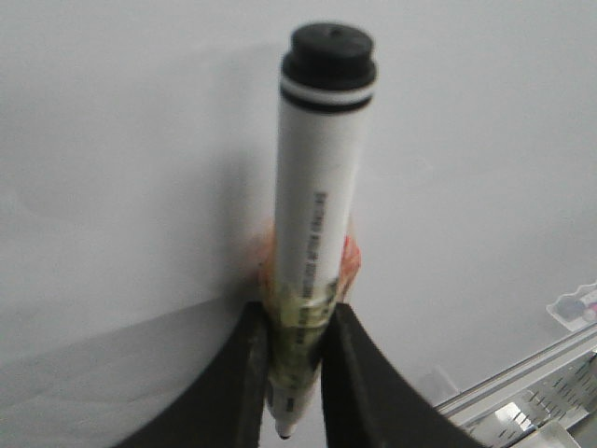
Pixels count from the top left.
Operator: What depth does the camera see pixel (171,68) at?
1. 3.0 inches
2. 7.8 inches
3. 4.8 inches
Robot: 1.
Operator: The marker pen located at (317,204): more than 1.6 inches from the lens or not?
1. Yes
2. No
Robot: 1.
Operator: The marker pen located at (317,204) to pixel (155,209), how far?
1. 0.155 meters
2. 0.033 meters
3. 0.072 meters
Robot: 2.
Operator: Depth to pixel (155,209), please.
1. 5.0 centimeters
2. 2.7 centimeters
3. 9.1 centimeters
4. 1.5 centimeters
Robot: 3.
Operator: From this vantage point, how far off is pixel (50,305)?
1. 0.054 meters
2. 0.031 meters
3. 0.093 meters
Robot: 3.
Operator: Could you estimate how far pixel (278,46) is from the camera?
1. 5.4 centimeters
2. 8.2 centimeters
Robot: 2.
